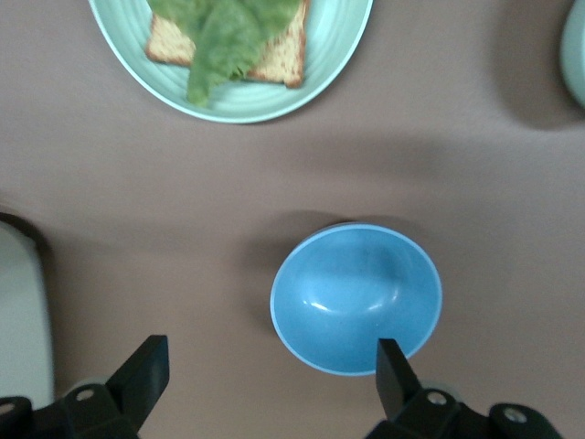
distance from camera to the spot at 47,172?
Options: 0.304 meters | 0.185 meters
0.304 meters
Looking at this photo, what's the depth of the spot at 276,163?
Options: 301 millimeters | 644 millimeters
301 millimeters
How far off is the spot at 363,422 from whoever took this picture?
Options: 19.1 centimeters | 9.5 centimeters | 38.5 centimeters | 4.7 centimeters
38.5 centimeters
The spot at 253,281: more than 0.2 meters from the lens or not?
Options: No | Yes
Yes
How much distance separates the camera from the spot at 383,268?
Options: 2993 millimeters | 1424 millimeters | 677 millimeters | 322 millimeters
322 millimeters
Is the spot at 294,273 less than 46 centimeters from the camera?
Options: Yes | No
Yes
